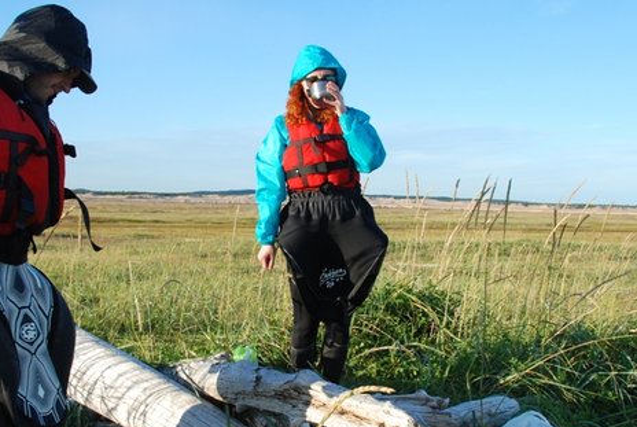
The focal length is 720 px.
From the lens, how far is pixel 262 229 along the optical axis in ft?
14.0

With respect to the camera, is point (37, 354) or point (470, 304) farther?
point (470, 304)

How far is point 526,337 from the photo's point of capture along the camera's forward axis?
17.2 feet

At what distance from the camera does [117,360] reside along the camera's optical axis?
3.72 meters

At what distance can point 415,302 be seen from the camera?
18.0ft

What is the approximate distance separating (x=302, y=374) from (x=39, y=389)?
1.23 m

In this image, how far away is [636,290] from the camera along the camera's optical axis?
660cm

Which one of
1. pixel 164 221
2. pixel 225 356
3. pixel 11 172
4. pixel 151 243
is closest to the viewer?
pixel 11 172

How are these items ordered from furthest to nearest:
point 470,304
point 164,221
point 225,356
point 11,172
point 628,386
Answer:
point 164,221 > point 470,304 > point 628,386 > point 225,356 > point 11,172

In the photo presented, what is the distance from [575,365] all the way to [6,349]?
3.85 meters

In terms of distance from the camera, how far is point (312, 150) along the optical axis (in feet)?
13.7

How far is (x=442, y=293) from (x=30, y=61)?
4.04 meters

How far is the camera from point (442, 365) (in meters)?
4.80

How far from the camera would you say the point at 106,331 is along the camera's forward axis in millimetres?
5846

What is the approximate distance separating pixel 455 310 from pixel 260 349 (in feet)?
5.19

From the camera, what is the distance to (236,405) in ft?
10.7

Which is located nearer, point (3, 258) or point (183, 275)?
point (3, 258)

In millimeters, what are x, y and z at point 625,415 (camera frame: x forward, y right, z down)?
(4448, 1857, 1231)

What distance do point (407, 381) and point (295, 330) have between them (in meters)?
0.85

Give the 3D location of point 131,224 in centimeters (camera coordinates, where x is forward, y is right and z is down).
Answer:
(4368, -1160, 68)

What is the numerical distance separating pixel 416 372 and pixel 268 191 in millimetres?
1573

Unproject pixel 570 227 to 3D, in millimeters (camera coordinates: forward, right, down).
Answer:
(5947, 2014, 119)

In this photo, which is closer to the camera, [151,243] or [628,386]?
[628,386]
